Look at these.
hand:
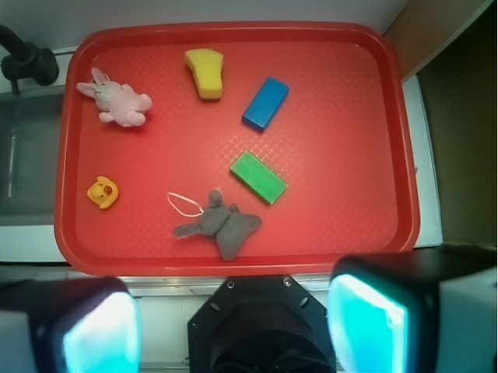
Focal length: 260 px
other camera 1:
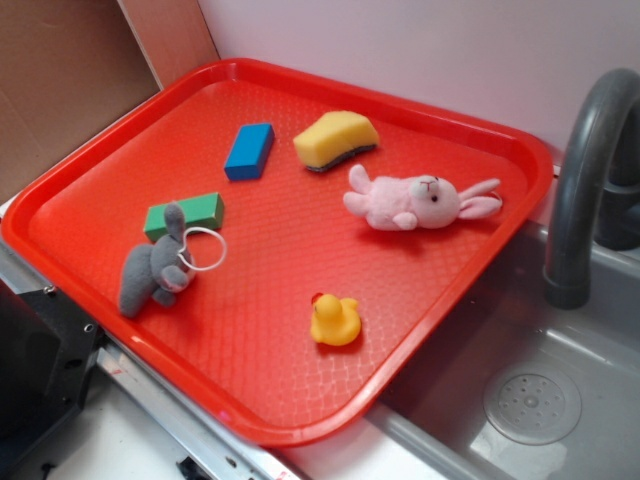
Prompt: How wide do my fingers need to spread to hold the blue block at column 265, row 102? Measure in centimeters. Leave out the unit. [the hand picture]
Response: 3.0

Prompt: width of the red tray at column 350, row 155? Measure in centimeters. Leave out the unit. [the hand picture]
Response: 40.6

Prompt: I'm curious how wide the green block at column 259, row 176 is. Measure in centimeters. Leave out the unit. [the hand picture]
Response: 3.0

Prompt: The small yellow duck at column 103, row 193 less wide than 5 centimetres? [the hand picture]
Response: Yes.

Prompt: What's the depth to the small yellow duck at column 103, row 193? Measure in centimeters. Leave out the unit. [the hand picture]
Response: 28.2

